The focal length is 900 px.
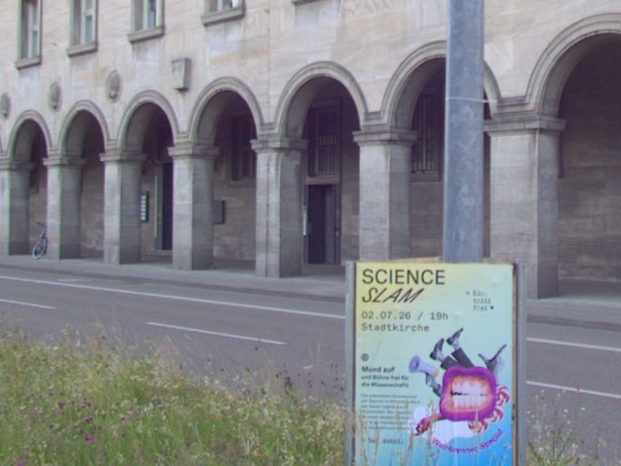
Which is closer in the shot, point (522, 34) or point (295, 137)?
point (522, 34)

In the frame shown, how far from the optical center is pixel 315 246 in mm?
26426

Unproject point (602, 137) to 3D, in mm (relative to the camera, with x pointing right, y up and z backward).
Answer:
(6391, 2017, -19117)

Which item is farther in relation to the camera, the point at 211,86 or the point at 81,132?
the point at 81,132

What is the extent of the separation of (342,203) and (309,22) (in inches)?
231

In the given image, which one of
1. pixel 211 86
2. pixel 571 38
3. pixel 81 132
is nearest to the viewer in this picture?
pixel 571 38

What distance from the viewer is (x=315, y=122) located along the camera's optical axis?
86.2ft

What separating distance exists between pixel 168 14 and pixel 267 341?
15703 millimetres

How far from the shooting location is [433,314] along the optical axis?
16004mm

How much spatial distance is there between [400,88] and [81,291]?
27.6 ft

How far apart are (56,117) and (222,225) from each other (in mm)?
6454

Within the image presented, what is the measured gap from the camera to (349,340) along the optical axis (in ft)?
39.4

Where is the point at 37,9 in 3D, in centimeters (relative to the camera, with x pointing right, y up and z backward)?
(-898, 727, -3104)

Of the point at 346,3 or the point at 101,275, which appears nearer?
the point at 346,3

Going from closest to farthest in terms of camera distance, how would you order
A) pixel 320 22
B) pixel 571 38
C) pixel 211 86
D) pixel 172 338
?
1. pixel 172 338
2. pixel 571 38
3. pixel 320 22
4. pixel 211 86

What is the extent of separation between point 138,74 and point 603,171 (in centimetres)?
1386

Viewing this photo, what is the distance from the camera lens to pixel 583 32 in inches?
611

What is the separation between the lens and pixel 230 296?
19634mm

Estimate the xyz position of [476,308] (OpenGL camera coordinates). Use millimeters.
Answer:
(2923, -1295, -15729)

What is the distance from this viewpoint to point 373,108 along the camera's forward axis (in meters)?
19.5

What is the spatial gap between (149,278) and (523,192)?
35.3ft

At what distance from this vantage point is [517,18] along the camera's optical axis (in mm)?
16649

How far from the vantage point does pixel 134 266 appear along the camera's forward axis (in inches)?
1090
